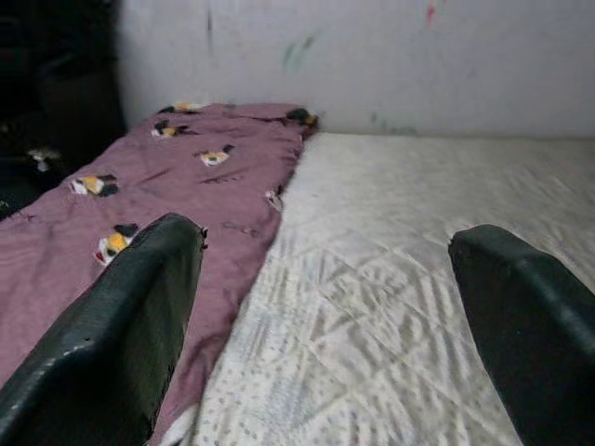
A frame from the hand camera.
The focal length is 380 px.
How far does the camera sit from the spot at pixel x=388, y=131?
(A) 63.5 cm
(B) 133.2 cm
B
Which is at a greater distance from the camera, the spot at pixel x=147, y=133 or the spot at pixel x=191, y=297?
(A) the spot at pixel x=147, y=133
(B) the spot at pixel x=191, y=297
A
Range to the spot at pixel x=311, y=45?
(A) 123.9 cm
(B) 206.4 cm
A
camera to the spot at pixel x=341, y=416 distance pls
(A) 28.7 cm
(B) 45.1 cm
B
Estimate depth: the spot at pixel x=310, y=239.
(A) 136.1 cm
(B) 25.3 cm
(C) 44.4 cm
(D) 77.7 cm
D
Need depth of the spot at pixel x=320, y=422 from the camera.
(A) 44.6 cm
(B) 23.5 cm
A
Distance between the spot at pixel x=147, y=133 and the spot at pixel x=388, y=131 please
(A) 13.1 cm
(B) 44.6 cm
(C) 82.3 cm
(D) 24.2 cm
C
